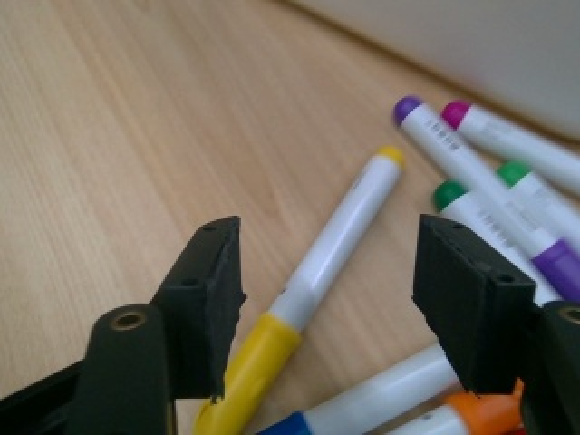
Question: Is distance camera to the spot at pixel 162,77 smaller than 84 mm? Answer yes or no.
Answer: no

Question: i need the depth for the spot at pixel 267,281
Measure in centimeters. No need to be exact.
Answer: 16 cm

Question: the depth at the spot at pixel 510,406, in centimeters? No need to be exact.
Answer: 13 cm

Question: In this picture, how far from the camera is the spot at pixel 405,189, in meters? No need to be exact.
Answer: 0.18 m

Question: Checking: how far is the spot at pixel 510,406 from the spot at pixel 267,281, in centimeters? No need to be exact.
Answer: 9 cm

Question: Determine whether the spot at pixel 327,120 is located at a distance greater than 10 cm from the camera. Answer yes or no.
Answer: yes

